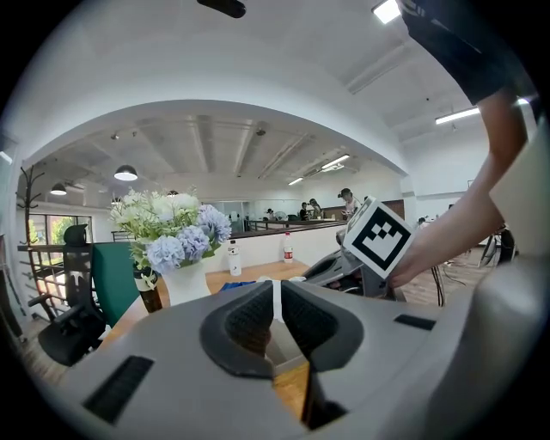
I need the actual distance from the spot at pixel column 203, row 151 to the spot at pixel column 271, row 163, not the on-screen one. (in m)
The real-world distance between the spot at pixel column 203, row 151 and the spot at pixel column 271, row 163 is approximately 2.59 metres.

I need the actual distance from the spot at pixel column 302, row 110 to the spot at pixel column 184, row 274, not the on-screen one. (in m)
The real-world distance between the spot at pixel column 302, row 110 and the spot at pixel column 184, row 274 is approximately 1.68 metres.

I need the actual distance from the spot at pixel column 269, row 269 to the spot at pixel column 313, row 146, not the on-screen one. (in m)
The real-world distance between the spot at pixel column 269, row 269 and the spot at pixel column 313, row 146 is approximately 4.14 metres.

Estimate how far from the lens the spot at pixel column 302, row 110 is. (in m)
In camera coordinates, the spot at pixel column 302, row 110 has a depth of 1.16 metres.

